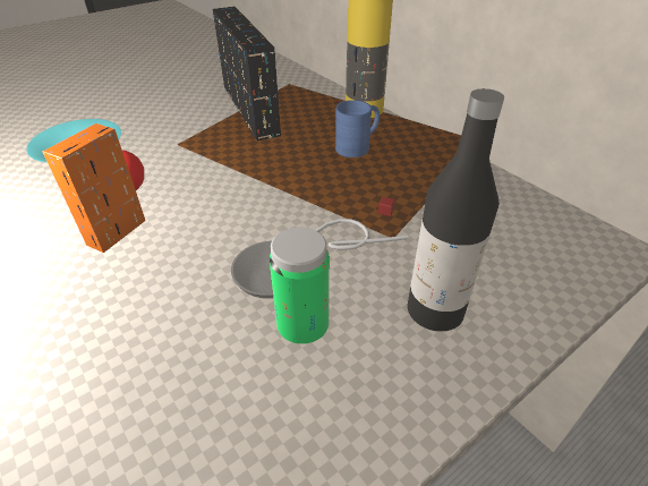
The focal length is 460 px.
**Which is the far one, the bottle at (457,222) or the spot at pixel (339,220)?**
the spot at pixel (339,220)

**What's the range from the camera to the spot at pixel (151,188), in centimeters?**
83 cm

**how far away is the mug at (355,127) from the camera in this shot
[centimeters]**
86 cm

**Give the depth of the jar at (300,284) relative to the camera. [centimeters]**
50 cm

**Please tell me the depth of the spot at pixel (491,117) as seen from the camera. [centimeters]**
42 cm

